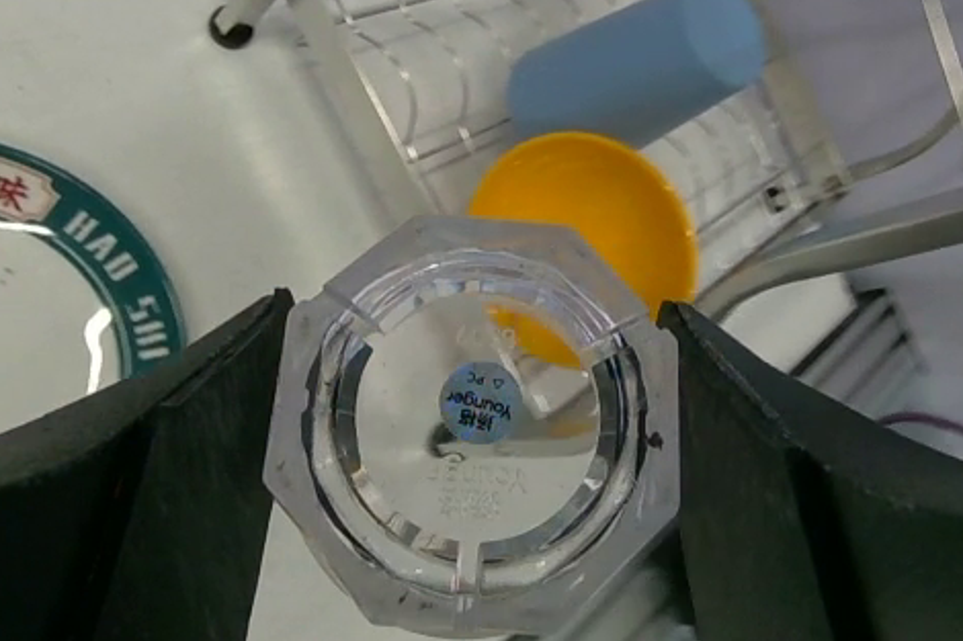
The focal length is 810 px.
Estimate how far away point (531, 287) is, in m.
0.140
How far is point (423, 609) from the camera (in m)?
0.125
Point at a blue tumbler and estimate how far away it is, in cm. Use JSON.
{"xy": [648, 66], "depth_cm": 40.1}
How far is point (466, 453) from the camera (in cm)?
13.5
